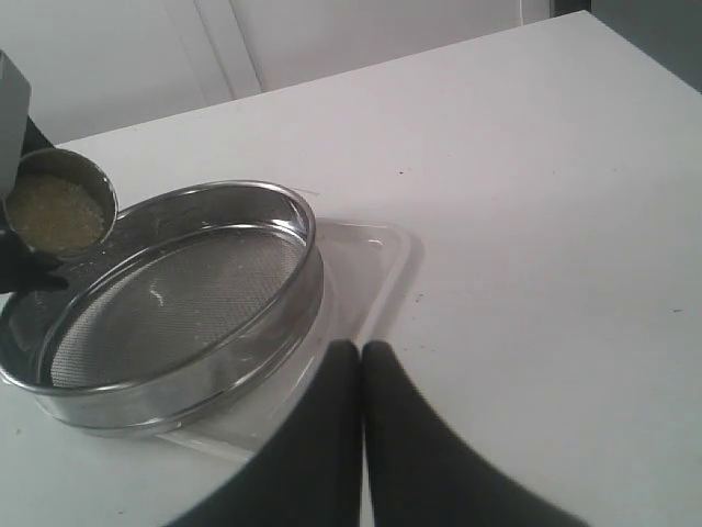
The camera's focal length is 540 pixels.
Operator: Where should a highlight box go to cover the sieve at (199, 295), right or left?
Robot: left
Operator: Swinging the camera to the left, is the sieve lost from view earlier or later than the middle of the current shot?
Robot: later
